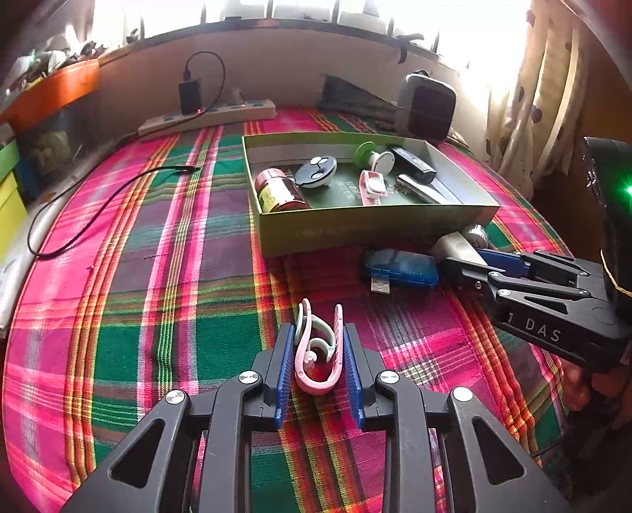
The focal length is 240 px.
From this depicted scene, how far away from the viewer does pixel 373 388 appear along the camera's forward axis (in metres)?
0.074

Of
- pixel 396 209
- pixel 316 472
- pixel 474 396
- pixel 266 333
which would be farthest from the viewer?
pixel 396 209

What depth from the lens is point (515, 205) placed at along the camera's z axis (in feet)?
0.955

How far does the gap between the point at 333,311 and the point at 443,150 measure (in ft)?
1.428

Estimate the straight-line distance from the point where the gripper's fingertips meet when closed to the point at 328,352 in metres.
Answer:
0.016

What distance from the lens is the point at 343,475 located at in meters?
0.083

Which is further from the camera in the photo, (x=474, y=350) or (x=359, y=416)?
(x=474, y=350)

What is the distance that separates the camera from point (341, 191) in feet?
0.726

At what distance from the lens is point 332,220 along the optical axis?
0.149 metres

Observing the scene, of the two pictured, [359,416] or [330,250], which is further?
[330,250]

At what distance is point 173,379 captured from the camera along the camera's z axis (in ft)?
0.339

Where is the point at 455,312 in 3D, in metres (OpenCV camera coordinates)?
(0.099, 0.032, 0.149)

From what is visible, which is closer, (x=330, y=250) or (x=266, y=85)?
(x=330, y=250)

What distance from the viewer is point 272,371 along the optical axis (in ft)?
0.270

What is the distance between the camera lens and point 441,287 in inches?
6.39

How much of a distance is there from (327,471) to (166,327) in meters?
0.117

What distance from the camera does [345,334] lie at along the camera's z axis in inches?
4.33

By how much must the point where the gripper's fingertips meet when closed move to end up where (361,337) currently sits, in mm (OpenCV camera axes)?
(26, 5, 2)

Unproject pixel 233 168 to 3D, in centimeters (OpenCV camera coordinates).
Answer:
(-8.9, -10.8, 23.9)

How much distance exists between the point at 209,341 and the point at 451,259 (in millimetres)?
164

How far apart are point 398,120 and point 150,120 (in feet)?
1.555

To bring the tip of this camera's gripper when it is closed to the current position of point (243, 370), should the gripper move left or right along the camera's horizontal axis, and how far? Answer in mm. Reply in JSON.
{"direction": "left", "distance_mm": 36}

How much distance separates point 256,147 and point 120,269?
0.178m

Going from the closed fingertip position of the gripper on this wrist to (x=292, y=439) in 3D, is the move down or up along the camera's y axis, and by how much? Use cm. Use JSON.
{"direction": "down", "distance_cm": 4.6}

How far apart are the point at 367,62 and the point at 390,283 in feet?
1.774

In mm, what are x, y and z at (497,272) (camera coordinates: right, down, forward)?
(112, 3, 119)

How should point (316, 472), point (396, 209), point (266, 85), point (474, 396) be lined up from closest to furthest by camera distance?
1. point (474, 396)
2. point (316, 472)
3. point (396, 209)
4. point (266, 85)
